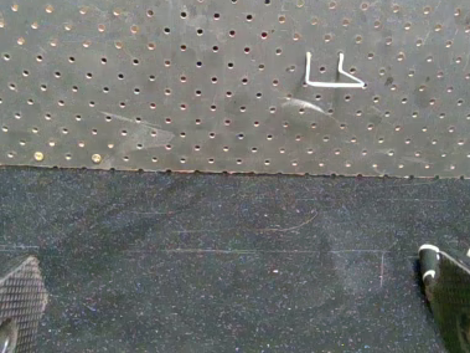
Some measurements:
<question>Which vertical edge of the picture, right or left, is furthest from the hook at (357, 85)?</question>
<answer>left</answer>
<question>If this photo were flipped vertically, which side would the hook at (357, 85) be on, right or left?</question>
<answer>right</answer>
